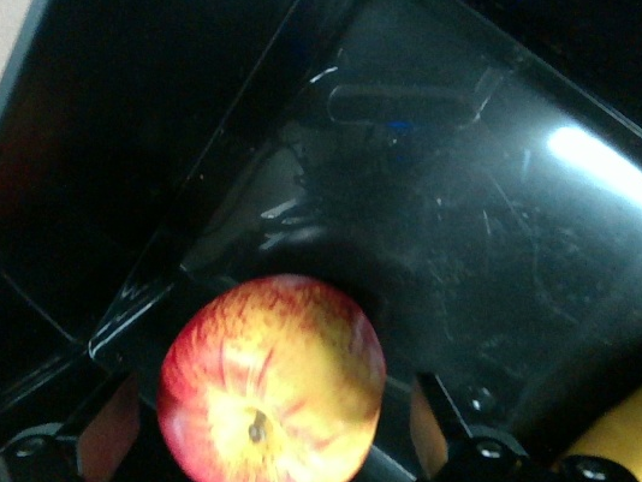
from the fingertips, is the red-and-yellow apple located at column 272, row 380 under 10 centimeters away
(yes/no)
yes

